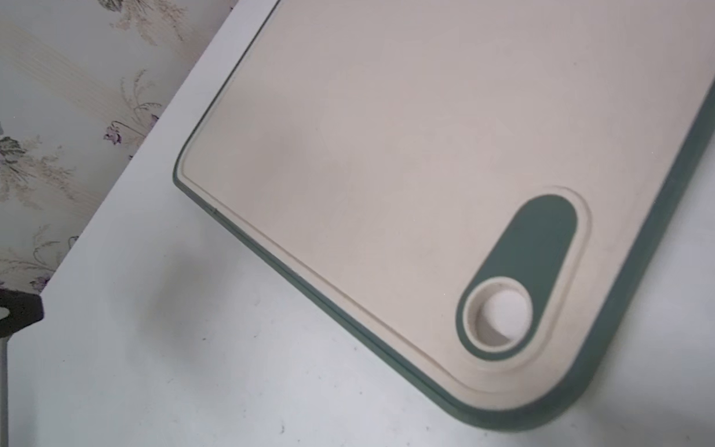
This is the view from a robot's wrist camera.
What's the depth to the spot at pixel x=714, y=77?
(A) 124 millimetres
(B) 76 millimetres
(A)
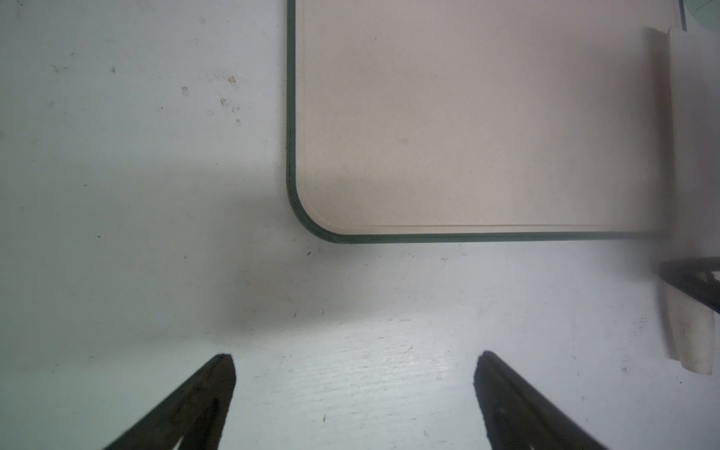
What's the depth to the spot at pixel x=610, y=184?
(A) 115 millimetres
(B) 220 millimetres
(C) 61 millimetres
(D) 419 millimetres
(B)
